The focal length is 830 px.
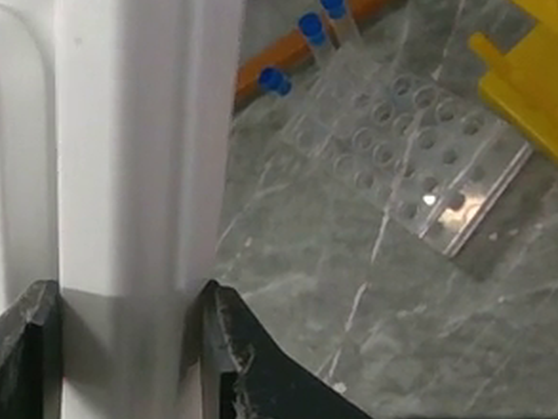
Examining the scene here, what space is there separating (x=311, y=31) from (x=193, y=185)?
367 mm

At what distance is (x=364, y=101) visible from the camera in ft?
1.806

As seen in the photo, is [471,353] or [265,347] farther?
[471,353]

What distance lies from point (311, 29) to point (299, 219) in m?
0.129

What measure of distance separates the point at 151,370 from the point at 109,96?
1.92 inches

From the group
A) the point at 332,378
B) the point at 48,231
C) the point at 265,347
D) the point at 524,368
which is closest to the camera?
the point at 265,347

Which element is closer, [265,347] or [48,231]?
[265,347]

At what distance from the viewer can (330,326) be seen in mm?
505

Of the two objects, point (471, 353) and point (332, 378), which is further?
point (332, 378)

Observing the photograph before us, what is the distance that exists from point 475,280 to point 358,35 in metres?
0.199

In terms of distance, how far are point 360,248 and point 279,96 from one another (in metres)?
0.147

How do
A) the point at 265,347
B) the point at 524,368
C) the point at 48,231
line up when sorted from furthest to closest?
the point at 524,368 → the point at 48,231 → the point at 265,347

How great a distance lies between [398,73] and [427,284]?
0.475 ft

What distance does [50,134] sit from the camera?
14.1cm

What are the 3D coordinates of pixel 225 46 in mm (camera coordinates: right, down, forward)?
(-9, -26, 131)

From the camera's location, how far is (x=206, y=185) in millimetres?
136

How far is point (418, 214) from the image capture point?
0.496 metres

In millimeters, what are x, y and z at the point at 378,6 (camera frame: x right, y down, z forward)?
(63, -134, 556)

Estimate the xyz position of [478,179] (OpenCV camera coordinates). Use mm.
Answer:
(109, -17, 479)

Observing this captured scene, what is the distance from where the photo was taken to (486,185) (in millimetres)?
474

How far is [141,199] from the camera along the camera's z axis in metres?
0.127

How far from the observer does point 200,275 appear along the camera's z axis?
0.141m

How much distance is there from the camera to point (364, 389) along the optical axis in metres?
0.478
